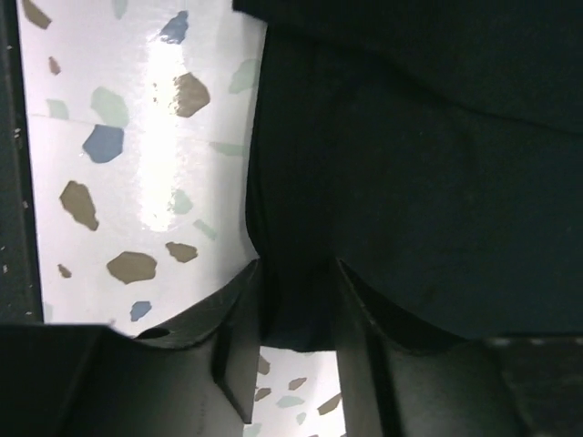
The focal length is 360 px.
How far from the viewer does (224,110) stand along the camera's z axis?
128 millimetres

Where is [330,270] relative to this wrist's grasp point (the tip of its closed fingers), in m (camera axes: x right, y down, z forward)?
(0.015, 0.002, 0.001)

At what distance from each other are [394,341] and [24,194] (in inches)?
5.35

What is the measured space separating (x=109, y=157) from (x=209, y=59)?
50 mm

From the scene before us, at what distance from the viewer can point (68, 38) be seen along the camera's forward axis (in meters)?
0.113

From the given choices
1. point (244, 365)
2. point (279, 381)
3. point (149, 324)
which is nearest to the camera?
point (244, 365)

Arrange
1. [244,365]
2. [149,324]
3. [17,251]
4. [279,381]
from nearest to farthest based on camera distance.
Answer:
1. [244,365]
2. [17,251]
3. [149,324]
4. [279,381]

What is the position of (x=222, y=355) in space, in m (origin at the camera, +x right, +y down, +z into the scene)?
(-0.016, 0.028, 0.077)

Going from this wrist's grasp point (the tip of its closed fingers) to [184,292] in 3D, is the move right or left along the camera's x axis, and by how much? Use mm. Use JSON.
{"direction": "left", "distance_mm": 47}

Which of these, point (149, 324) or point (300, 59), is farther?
point (149, 324)

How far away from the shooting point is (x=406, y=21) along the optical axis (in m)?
0.122

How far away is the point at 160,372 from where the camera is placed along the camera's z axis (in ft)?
0.153

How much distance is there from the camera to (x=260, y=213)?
14.0cm

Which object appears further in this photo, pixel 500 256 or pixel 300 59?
pixel 500 256

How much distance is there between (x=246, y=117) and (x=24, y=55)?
7.3 cm

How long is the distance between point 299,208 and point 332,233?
0.057 ft

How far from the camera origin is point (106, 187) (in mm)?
131

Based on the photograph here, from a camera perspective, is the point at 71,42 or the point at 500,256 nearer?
the point at 71,42

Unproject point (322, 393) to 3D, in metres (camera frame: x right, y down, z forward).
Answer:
(0.012, 0.087, 0.183)

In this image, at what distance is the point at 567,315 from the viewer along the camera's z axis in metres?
0.177

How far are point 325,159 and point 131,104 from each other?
0.233 feet

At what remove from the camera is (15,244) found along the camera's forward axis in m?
0.133

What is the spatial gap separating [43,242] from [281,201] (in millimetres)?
93

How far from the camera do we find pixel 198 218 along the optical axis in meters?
0.141

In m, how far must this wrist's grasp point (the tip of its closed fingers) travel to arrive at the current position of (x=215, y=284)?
0.035

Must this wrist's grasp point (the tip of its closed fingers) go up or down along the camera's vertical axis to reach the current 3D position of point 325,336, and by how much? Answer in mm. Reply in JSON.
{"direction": "down", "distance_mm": 33}

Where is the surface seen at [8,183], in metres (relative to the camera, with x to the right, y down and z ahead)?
(-0.103, -0.014, 0.125)
